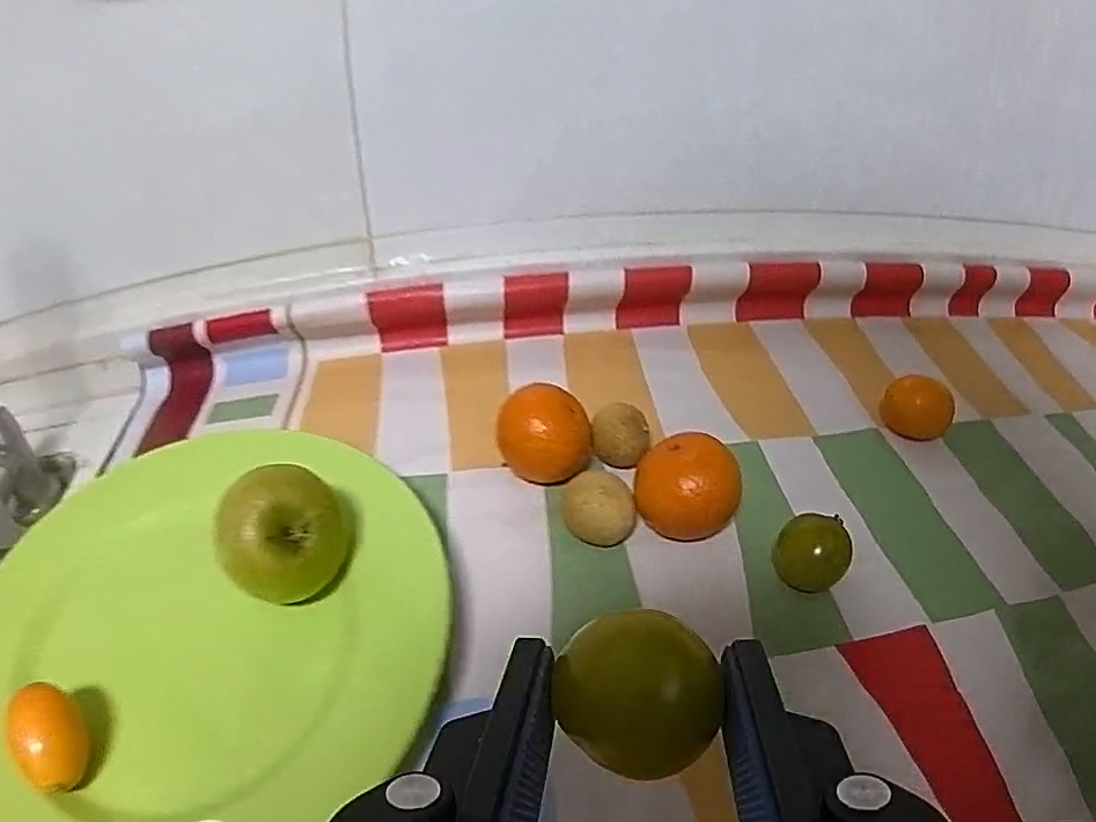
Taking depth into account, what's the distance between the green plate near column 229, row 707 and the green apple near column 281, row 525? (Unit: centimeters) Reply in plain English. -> Measured point to point, the green plate near column 229, row 707 and the green apple near column 281, row 525 are 7 cm apart.
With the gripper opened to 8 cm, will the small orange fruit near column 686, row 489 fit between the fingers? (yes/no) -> Yes
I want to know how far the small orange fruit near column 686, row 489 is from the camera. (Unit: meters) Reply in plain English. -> From the viewpoint of this photo, the small orange fruit near column 686, row 489 is 0.26 m away.
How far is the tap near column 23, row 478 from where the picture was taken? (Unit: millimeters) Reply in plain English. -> Measured from the camera, the tap near column 23, row 478 is 284 mm away.
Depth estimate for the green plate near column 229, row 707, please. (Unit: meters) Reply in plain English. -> From where the picture was taken, the green plate near column 229, row 707 is about 0.20 m away.
